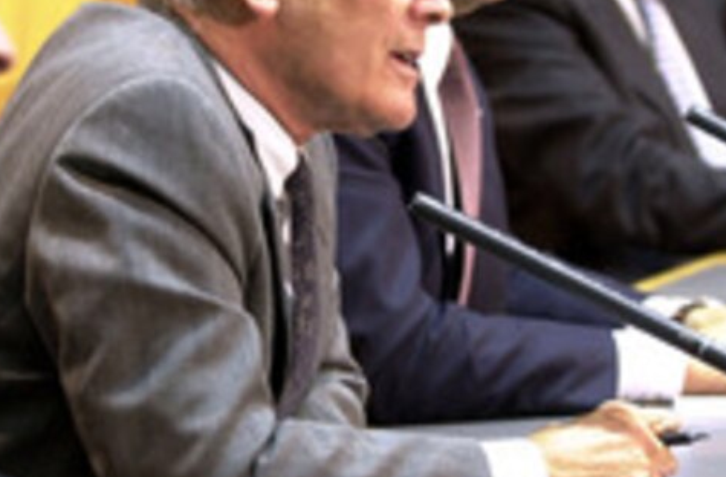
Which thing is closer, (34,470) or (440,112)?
(34,470)

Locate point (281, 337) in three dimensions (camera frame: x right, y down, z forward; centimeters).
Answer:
(-7, 8, 408)

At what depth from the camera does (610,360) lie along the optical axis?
4.92 meters

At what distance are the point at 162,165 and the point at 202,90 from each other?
0.11 metres

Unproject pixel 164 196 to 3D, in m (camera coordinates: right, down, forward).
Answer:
(-0.16, -0.03, 3.81)

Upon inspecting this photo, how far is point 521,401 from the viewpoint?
4864 mm

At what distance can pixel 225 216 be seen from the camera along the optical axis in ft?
12.7

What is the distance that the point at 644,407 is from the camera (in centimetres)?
480

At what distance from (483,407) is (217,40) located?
0.81 metres

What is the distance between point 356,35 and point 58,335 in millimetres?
490

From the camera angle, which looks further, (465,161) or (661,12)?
(661,12)

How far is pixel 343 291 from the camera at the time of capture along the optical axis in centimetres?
488

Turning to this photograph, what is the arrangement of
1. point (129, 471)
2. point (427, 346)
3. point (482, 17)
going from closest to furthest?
point (129, 471) < point (427, 346) < point (482, 17)

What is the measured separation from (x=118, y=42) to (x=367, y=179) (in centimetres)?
99

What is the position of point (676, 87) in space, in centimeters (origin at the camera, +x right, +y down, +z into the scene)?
(49, -23, 742)

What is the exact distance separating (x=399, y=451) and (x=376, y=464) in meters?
0.03

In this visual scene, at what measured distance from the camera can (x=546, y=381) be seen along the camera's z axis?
487 centimetres

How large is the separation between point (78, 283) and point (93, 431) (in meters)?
0.12

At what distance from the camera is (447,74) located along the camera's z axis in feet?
18.5

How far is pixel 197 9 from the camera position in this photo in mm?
4147

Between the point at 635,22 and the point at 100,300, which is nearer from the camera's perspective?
the point at 100,300

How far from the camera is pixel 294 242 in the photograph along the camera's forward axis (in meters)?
4.21

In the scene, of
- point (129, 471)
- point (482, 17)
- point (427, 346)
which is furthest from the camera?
point (482, 17)
